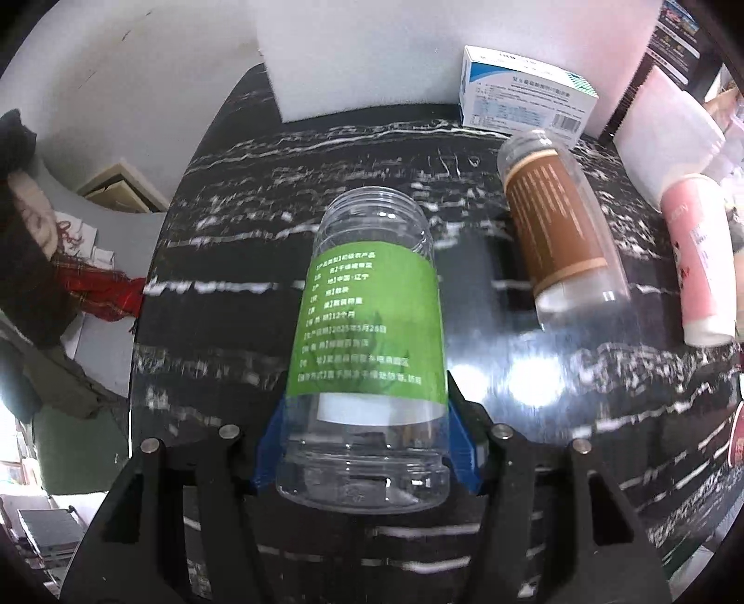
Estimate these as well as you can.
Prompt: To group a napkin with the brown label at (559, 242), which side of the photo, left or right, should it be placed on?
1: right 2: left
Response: 1

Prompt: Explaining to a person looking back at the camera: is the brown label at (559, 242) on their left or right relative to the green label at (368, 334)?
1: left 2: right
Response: 1

